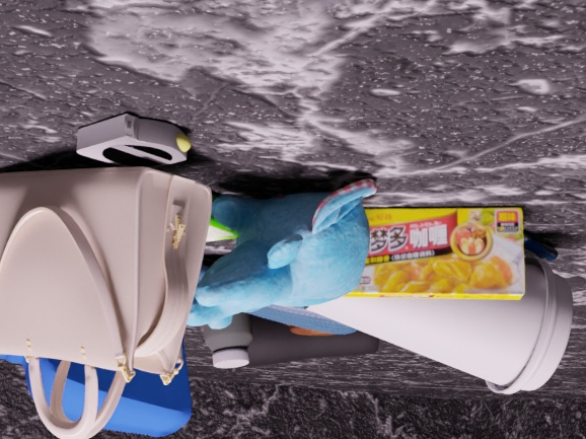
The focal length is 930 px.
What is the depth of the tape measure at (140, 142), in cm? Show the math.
Opposite edges: (75, 138), (191, 141)
Real size parallel to the image plane: about 7.8 cm
Size in the image = sqrt((191 - 75)^2 + (141 - 138)^2) = 116 px
Distance from the camera = focal length * real size / size in the image = 930 * 7.8 / 116 = 62.5 cm
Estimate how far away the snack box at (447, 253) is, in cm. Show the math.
Opposite edges: (367, 254), (524, 254)
Real size parallel to the image plane: about 13.4 cm
Size in the image = 524 - 367 = 157 px
Distance from the camera = focal length * real size / size in the image = 930 * 13.4 / 157 = 79.4 cm
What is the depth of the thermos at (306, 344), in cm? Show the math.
Opposite edges: (213, 351), (379, 344)
Real size parallel to the image plane: about 23.3 cm
Size in the image = sqrt((379 - 213)^2 + (351 - 344)^2) = 166 px
Distance from the camera = focal length * real size / size in the image = 930 * 23.3 / 166 = 130.5 cm
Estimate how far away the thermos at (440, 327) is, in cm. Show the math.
Opposite edges: (314, 312), (548, 265)
Real size parallel to the image plane: about 22.4 cm
Size in the image = sqrt((548 - 314)^2 + (312 - 265)^2) = 239 px
Distance from the camera = focal length * real size / size in the image = 930 * 22.4 / 239 = 87.2 cm
